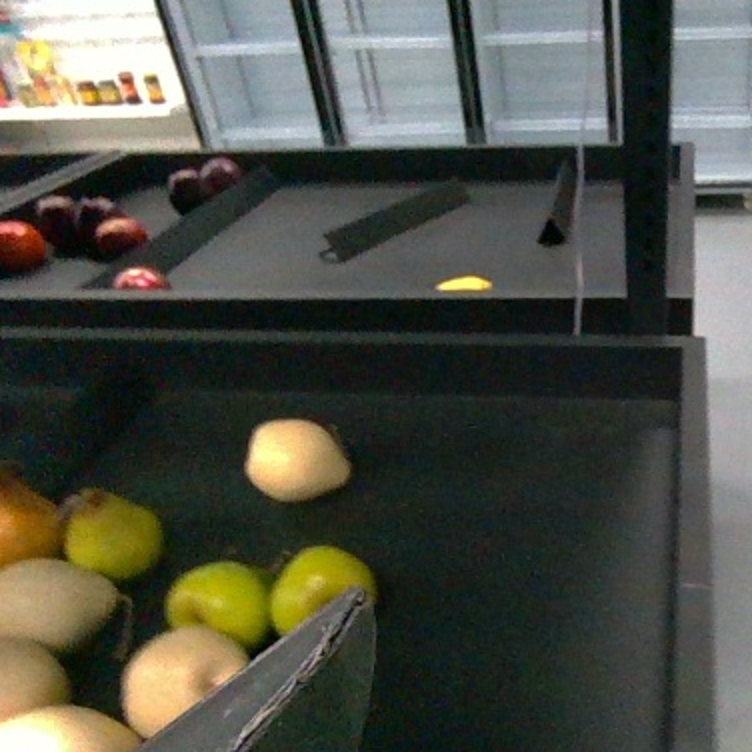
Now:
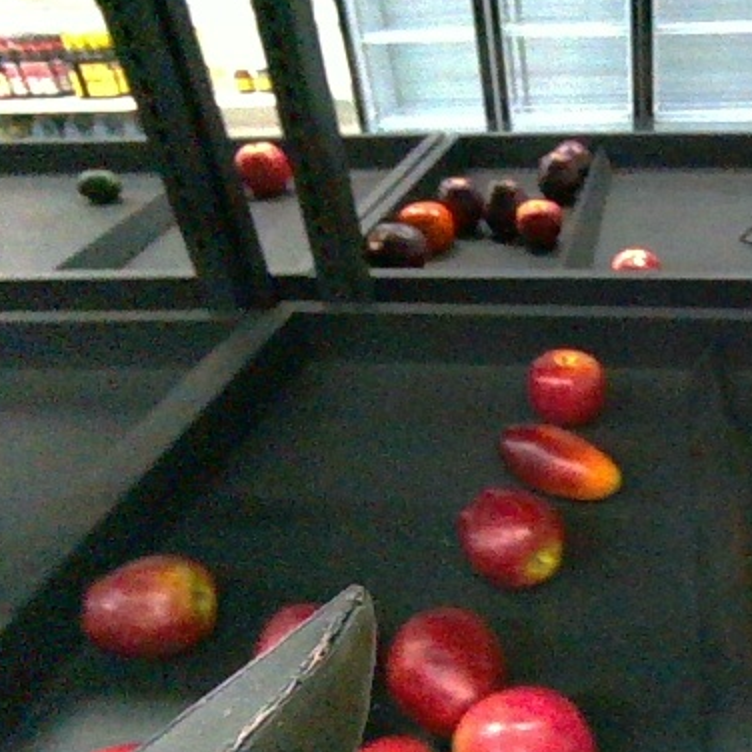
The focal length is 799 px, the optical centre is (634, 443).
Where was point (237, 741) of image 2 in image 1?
on the gripper
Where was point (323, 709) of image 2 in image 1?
on the gripper
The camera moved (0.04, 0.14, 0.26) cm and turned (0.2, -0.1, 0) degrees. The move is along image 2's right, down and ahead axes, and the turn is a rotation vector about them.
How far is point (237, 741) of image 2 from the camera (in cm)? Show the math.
In image 1: it moves with the camera, so can't triangulate
Depth ≈ 7.1 cm
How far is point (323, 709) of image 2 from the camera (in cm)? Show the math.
In image 1: it moves with the camera, so can't triangulate
Depth ≈ 8.4 cm
